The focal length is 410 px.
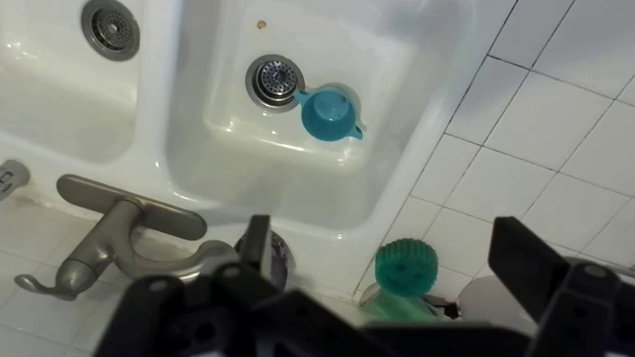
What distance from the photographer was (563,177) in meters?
0.577

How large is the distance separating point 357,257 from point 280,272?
0.137m

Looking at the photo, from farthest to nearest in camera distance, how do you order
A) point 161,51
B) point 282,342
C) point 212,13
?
1. point 212,13
2. point 161,51
3. point 282,342

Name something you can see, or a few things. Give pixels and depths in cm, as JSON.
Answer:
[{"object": "purple soap bottle", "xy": [280, 258], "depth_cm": 67.4}, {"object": "metal faucet", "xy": [118, 228], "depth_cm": 63.4}, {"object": "teal cup", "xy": [329, 119], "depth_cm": 76.4}, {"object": "tiled counter", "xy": [552, 112], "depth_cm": 53.1}, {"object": "sink", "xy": [269, 183], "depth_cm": 76.8}, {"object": "drain", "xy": [274, 82], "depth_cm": 76.6}]

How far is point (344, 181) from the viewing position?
0.805m

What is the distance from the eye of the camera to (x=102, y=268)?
0.591m

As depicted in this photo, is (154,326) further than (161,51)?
No

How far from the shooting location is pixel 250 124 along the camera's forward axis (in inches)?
32.13

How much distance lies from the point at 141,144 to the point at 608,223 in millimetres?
721

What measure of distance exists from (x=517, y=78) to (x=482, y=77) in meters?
0.041

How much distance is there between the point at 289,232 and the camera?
2.286 feet

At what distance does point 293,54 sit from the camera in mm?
731

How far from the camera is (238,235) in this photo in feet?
2.355

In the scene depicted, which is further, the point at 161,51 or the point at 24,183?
the point at 24,183

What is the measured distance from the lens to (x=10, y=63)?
2.638ft

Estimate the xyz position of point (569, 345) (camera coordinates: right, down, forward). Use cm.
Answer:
(4.8, 3.2, 8.1)

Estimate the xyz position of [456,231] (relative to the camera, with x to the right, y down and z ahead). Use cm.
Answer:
(21.6, 8.3, 64.6)
